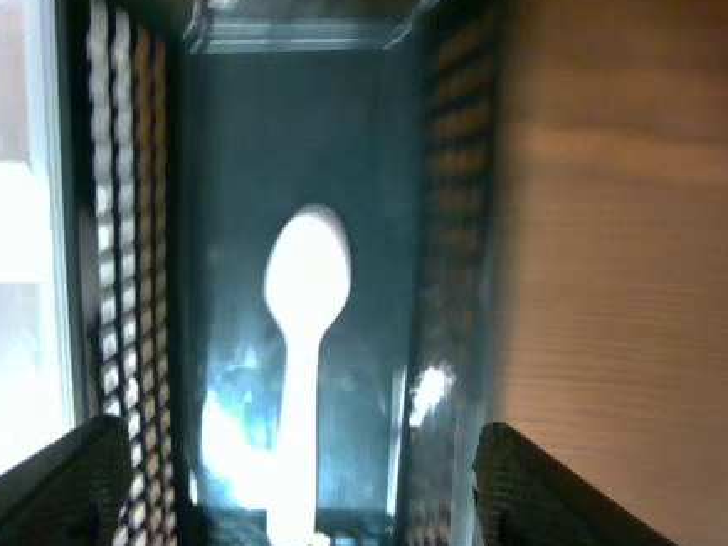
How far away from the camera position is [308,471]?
0.828 feet

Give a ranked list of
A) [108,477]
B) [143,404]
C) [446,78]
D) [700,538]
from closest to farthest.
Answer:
[108,477] → [143,404] → [446,78] → [700,538]

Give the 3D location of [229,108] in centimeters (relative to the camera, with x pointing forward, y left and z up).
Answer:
(22.3, 5.7, 6.9)

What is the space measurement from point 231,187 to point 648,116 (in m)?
0.177

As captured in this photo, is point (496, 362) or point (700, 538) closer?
point (496, 362)

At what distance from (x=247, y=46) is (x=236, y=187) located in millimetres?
58

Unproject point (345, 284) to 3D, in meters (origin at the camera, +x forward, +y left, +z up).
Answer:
(0.237, 0.009, -0.005)

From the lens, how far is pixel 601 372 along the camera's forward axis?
10.17 inches

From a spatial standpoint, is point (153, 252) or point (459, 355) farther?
point (459, 355)

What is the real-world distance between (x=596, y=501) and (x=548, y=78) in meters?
0.202

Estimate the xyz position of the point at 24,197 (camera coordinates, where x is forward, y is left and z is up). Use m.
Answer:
(0.229, 0.154, 0.034)

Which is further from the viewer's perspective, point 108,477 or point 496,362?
point 496,362

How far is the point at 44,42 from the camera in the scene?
0.454 feet

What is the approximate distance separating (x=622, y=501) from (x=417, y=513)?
0.099m

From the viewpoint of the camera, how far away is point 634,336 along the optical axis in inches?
10.08

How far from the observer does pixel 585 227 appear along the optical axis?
24.6 centimetres

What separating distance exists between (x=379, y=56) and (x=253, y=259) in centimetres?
10.0

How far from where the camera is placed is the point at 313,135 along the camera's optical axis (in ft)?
0.745

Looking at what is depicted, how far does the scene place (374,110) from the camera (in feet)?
0.744

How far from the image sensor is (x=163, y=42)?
20.8cm

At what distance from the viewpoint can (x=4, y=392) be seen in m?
0.246

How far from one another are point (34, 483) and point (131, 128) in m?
0.147

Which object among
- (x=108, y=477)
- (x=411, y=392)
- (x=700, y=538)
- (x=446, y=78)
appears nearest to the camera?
(x=108, y=477)
